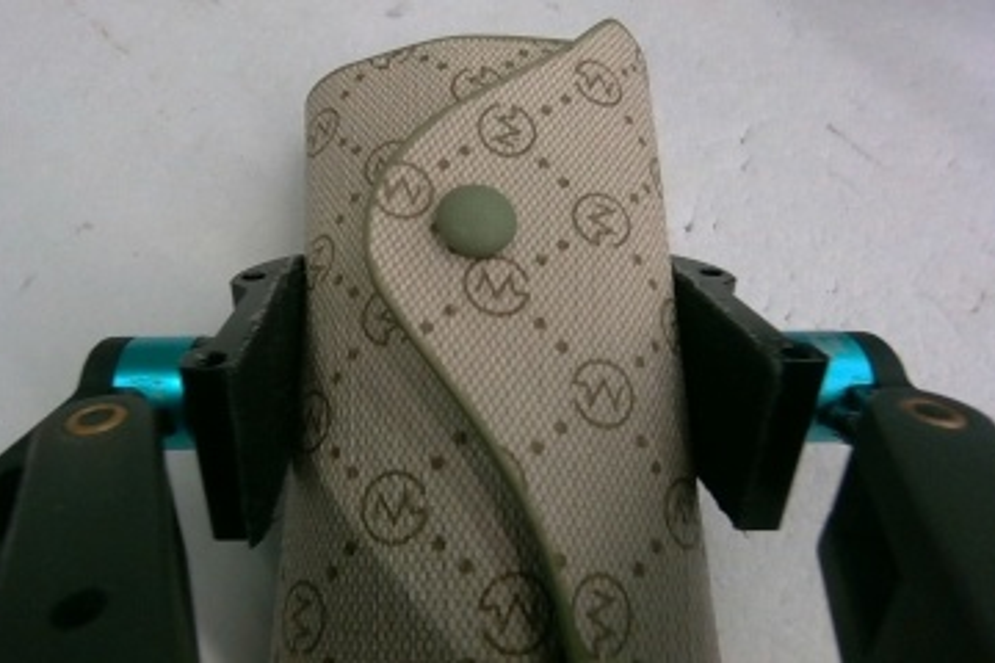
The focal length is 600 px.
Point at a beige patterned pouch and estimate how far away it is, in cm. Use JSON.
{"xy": [490, 537], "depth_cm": 6.9}
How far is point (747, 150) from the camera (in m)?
0.127
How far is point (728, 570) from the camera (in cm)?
9.8
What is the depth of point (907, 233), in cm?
12.1
